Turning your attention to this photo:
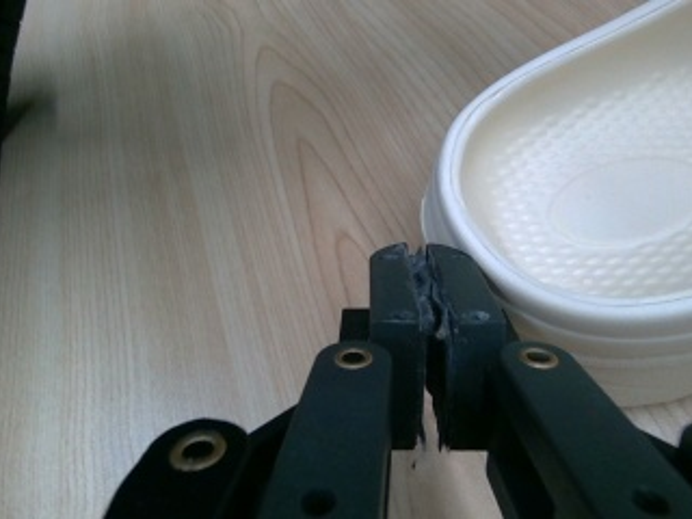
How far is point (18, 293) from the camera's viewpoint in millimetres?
179

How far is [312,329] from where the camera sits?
0.481 ft

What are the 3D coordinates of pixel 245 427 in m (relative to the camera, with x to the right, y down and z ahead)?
(-0.028, 0.048, 0.135)

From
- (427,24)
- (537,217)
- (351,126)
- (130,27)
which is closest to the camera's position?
(537,217)

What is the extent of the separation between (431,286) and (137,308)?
0.113 metres

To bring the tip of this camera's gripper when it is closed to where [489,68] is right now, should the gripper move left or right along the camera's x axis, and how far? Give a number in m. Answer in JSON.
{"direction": "right", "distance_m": 0.043}

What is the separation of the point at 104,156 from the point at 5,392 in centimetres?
10.0

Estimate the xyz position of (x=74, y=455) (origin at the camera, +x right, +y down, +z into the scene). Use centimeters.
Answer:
(-7.9, 5.8, 14.3)

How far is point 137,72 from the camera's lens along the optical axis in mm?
235

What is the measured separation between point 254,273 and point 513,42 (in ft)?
0.477

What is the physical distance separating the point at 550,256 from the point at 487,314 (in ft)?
0.206

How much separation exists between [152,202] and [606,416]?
0.175m

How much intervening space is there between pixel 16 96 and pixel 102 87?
0.048 metres

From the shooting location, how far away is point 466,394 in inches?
3.05

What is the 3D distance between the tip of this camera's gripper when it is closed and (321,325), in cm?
4.4

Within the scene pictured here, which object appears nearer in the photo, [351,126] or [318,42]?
[351,126]

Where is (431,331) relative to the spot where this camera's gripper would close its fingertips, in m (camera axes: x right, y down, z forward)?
(-0.001, 0.005, -0.026)

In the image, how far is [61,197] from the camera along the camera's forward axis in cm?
20.0

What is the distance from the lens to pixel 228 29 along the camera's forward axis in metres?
0.239

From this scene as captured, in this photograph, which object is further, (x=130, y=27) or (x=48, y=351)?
(x=130, y=27)

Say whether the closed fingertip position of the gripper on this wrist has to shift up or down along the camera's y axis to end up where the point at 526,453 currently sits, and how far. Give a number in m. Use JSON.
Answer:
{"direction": "down", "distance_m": 0.019}

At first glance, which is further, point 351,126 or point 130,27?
point 130,27

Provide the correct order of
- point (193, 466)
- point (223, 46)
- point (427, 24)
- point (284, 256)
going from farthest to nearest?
1. point (223, 46)
2. point (427, 24)
3. point (284, 256)
4. point (193, 466)

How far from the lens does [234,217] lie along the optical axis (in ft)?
0.577

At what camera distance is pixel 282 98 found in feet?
0.670

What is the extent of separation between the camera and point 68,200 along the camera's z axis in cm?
19.9

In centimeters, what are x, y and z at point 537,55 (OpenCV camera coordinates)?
(7.9, -8.5, 18.8)
